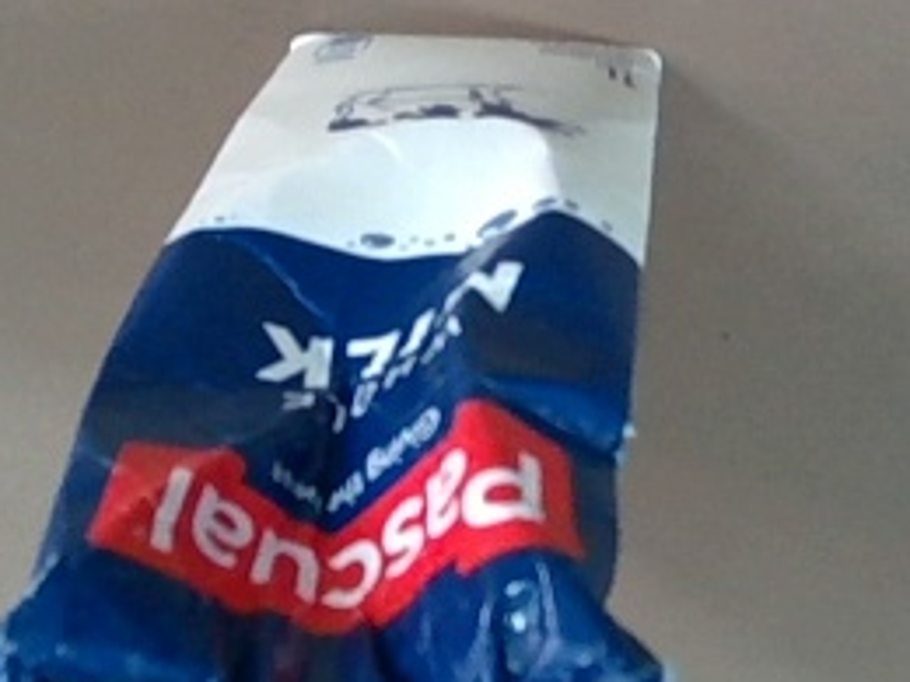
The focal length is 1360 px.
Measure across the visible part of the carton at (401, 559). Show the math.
Real span ≈ 5.1 cm
Edge pixels: (36, 559), (617, 559)
Span in pixels = 617 - 36 = 581 px
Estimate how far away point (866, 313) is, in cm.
29.0
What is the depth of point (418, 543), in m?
0.122
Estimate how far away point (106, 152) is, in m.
0.292
